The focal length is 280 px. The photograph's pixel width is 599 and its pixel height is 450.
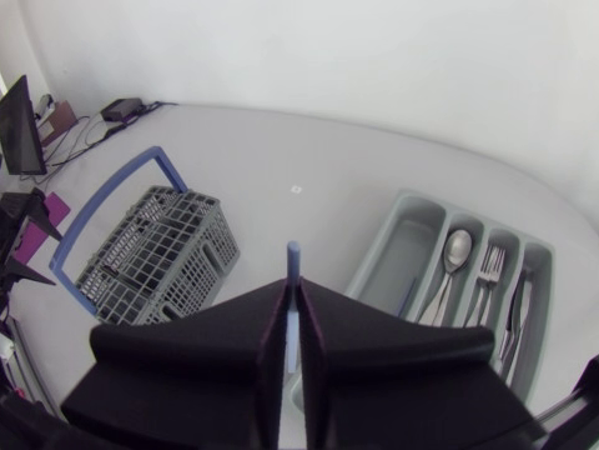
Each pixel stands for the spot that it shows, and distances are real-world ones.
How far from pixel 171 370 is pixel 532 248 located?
18.59 inches

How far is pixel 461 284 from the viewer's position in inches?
14.00

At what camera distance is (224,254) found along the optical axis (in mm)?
405

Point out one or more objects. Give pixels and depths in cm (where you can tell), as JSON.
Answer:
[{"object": "organizer", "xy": [401, 255], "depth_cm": 41.3}, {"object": "stick", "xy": [292, 265]}]

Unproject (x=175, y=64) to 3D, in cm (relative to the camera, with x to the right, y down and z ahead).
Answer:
(-43.6, -55.7, 81.1)

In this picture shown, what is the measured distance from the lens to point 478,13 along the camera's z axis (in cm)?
33.7

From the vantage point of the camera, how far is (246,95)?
2.584ft

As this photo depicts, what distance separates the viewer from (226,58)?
2.322 ft

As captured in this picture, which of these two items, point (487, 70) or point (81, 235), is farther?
point (81, 235)

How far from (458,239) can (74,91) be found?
2.290 m

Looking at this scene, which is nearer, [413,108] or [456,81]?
[456,81]

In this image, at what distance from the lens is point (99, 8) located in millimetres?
709

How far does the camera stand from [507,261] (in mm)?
348

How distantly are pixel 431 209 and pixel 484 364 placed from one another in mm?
409

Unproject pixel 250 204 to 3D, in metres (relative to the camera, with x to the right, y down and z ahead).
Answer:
(-0.093, -0.039, 0.533)

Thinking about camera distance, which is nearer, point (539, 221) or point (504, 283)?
point (504, 283)

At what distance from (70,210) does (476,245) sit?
958mm

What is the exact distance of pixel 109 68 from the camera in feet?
3.264
